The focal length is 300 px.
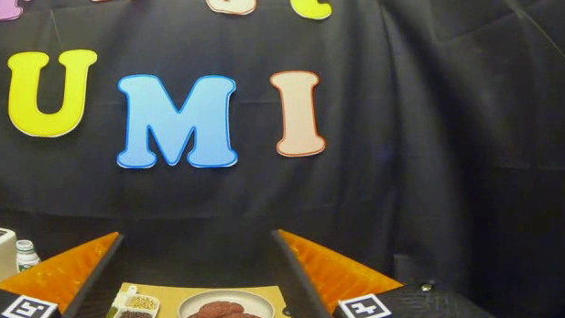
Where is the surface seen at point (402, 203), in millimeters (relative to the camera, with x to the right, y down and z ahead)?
(407, 179, 941)

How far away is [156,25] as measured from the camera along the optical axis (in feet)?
2.51

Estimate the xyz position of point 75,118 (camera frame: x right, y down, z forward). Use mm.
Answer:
(-575, -117, 690)

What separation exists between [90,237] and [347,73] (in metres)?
1.00

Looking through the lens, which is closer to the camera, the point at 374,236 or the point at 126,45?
the point at 126,45

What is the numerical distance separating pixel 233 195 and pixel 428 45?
797mm

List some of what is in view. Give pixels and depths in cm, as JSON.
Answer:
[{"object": "round plate", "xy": [225, 313], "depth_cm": 56.5}, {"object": "small bottle", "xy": [28, 255], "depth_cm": 39.5}, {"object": "divided tray", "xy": [131, 311], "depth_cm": 51.6}]

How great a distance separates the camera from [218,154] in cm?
85.1

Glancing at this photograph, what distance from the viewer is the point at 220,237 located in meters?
0.86

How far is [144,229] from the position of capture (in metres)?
0.78

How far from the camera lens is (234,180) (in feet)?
2.86

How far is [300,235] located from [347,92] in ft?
1.79

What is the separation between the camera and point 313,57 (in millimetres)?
942

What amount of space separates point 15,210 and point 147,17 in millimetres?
821

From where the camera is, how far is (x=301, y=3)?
3.077 feet

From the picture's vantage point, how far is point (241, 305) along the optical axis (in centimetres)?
61.6

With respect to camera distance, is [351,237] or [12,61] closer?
[12,61]
